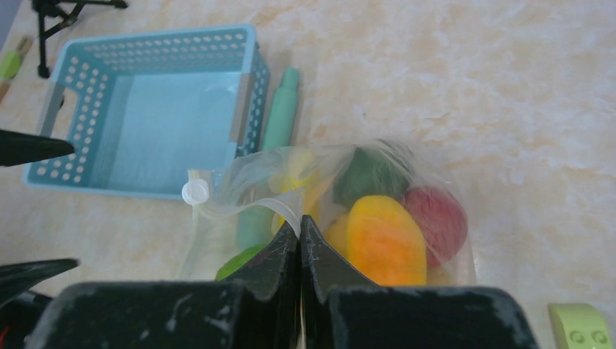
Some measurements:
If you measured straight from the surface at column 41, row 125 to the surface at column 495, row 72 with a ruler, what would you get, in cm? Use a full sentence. The distance of the surface at column 41, row 125 from the surface at column 495, row 72 is about 57 cm.
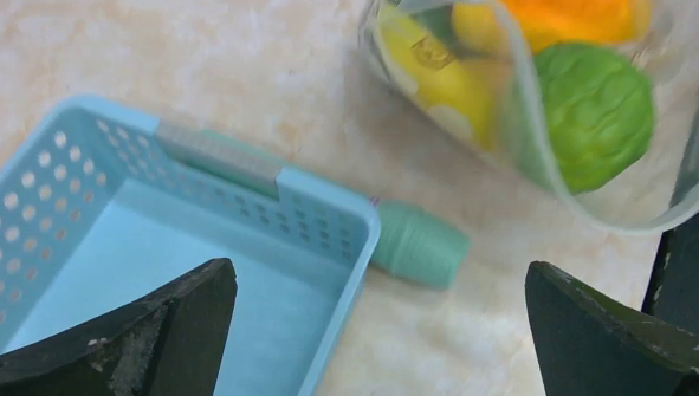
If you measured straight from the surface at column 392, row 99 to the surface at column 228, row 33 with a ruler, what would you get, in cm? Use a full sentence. The distance of the surface at column 392, row 99 from the surface at column 228, row 33 is about 15 cm.
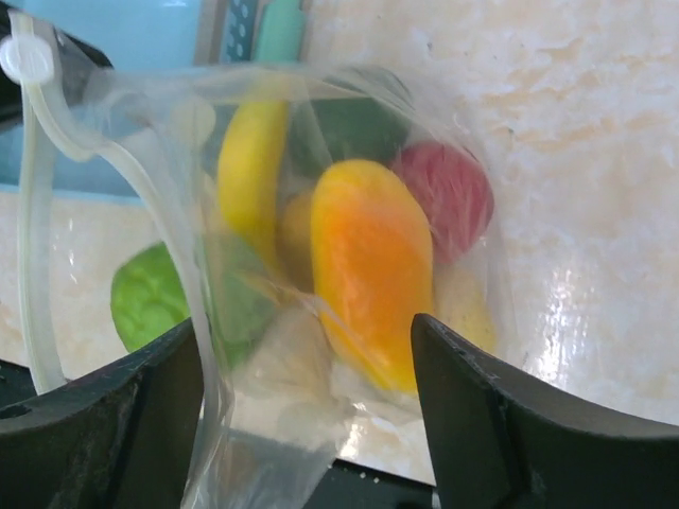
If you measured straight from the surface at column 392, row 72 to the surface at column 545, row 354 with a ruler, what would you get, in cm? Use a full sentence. The distance of the surface at column 392, row 72 from the surface at column 545, row 354 is about 22 cm.
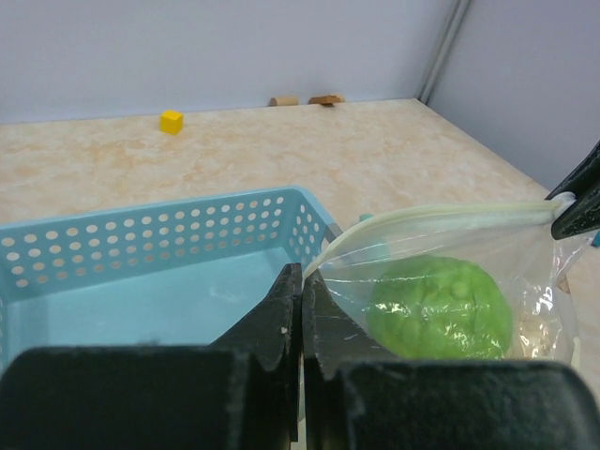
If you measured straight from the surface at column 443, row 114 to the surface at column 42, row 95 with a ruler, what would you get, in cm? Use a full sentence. The distance of the surface at column 443, row 114 from the surface at column 42, row 95 is about 80 cm.
